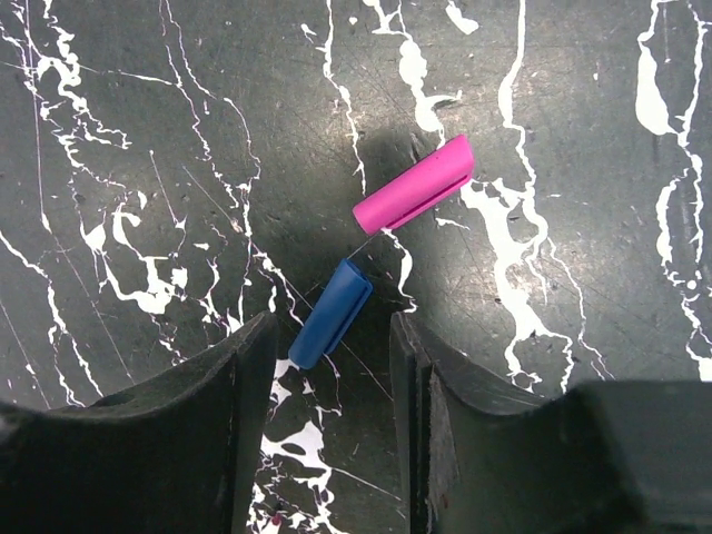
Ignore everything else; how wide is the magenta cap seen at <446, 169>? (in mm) ~14mm
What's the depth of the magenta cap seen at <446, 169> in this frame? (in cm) ~13.4cm
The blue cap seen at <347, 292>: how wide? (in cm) ~1.5cm
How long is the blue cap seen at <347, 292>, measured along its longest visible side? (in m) ~0.042m
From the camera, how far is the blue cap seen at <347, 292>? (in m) ~0.149m
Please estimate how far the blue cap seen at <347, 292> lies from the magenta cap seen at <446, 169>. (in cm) ~5.1cm
